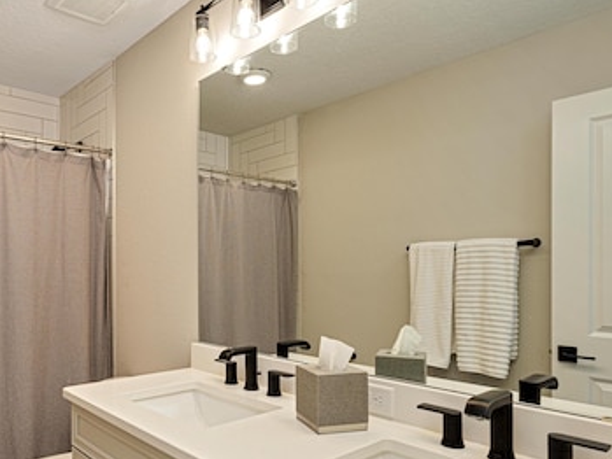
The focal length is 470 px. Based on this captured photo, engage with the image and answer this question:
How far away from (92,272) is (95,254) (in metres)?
0.09

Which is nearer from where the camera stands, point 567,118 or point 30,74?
point 567,118

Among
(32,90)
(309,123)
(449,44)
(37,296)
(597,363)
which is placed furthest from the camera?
(32,90)

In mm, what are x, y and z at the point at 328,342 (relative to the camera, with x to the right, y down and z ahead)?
(49, 297, 1248)

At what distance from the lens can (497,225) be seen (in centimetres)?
121

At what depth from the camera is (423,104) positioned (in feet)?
4.43

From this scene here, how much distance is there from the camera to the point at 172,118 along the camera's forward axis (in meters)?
1.98

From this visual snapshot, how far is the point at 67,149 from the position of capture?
87.2 inches

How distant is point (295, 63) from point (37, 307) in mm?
1589

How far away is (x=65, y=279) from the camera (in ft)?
7.01

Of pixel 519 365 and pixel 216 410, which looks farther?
pixel 216 410

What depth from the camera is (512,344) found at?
3.86ft

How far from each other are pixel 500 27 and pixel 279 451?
107cm

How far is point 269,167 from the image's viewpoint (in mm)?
1675

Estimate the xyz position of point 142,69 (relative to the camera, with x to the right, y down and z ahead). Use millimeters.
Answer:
(-770, -743, 2169)

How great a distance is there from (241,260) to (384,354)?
2.18 feet

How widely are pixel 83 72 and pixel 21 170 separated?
27.4 inches

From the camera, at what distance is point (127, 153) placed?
7.36 ft

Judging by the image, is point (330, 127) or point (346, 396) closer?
point (346, 396)

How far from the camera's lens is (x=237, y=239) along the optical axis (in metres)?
1.77

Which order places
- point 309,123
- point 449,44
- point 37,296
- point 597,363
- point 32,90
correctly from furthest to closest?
point 32,90 > point 37,296 > point 309,123 > point 449,44 > point 597,363

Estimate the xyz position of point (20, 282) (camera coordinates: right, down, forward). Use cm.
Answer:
(-133, 24, 198)

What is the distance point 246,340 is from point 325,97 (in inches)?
34.2
